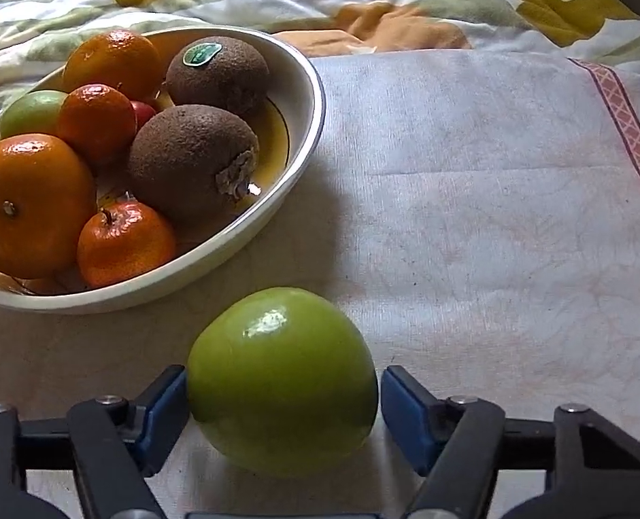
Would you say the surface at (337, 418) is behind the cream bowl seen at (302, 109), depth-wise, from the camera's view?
no
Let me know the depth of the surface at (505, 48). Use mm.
588mm
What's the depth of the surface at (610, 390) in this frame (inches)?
6in
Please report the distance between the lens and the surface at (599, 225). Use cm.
20cm
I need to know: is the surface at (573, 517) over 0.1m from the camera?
no
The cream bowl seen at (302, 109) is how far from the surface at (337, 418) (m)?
0.15m
